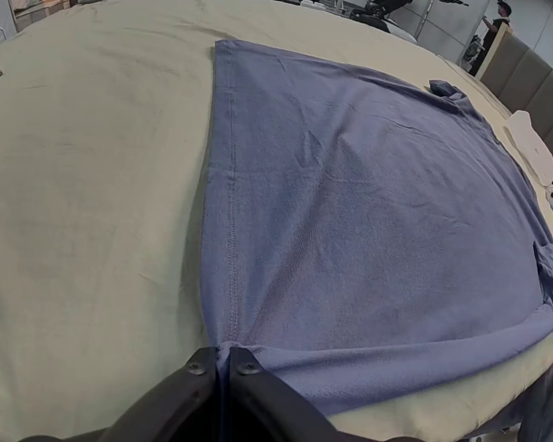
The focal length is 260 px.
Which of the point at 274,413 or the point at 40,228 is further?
the point at 40,228

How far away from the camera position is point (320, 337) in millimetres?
160

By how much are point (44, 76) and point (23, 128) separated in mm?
151

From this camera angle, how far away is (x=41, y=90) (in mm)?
222

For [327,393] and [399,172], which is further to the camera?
[399,172]

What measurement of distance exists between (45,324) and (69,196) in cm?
10.1

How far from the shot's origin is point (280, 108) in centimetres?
27.3

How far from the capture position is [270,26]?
1.529 ft

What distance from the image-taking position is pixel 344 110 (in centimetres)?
30.2

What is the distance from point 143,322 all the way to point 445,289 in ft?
0.815

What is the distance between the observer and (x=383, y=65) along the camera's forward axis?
1.601 feet

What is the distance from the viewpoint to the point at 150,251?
0.154 m

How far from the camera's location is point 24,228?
130 mm

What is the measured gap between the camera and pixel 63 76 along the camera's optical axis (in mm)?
245

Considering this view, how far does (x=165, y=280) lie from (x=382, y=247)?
171mm

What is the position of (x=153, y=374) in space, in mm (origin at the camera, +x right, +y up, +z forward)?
(-66, -87, 117)

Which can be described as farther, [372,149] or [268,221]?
[372,149]

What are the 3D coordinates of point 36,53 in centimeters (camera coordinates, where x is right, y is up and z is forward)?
(-45.1, 36.0, 29.2)

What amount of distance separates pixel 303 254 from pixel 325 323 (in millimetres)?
51

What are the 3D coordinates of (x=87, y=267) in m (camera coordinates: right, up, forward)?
(-0.120, -0.029, 0.134)

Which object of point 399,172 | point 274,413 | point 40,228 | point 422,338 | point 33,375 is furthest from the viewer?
point 399,172

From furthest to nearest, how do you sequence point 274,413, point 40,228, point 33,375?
point 40,228 → point 33,375 → point 274,413

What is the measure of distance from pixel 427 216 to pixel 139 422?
0.280 meters
